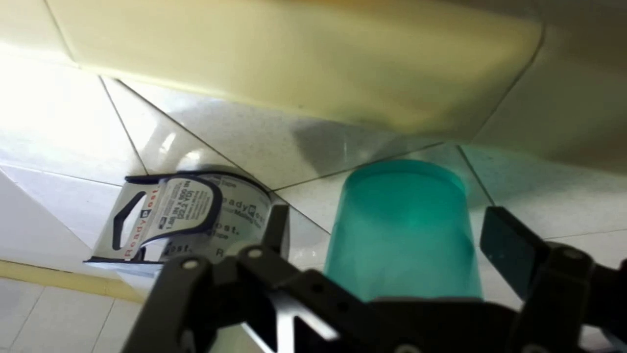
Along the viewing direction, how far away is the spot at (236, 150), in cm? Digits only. 18.3
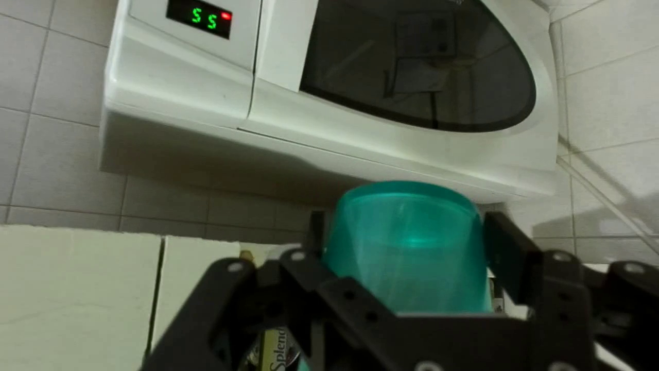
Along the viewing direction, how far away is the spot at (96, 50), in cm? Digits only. 47.1
